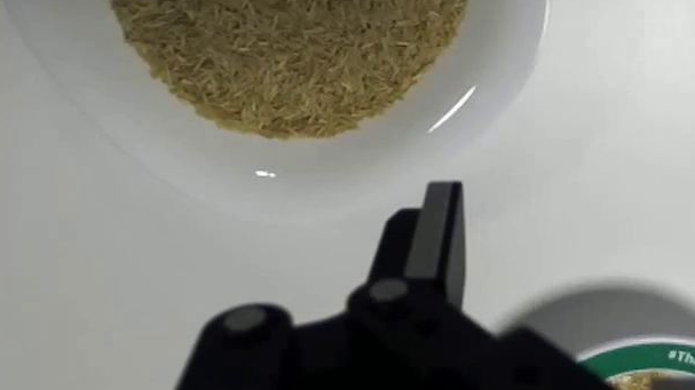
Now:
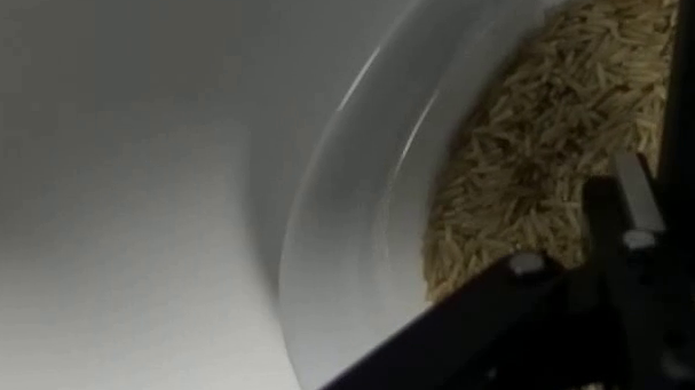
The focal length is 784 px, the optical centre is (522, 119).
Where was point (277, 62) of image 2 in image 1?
out of view
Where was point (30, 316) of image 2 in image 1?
out of view
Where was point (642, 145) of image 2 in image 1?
out of view
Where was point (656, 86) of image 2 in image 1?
out of view
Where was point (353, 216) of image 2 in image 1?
out of view
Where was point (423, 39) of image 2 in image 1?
out of view
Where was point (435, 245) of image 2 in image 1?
out of view
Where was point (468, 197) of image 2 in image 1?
out of view
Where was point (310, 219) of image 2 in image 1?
out of view
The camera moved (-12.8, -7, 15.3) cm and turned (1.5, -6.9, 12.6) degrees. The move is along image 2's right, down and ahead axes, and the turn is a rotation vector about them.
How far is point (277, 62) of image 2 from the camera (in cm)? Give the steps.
Match in image 1: out of view, so can't triangulate
Depth ~ 20.3 cm
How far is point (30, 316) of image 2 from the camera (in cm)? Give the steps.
Match in image 1: out of view, so can't triangulate
Depth ~ 21.8 cm
